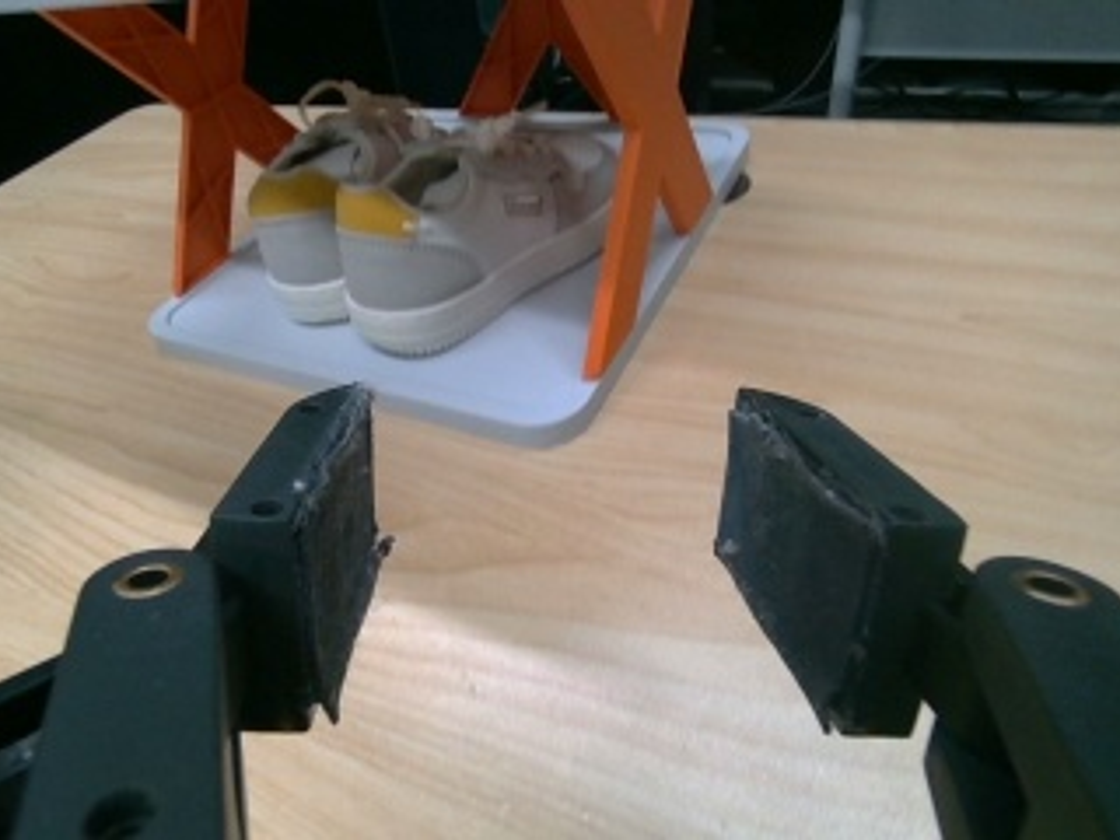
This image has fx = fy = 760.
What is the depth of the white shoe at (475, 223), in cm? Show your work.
Actual size ≈ 7.4 cm
Opposite edges: (435, 143), (514, 300)
Size in pixels = √((514 - 435)² + (300 - 143)²) = 176 px
Depth = focal length · actual size / size in pixels = 760 · 7.4 / 176 = 32.0 cm
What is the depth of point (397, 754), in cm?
20.9
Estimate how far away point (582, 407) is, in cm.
28.0
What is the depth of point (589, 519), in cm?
25.6
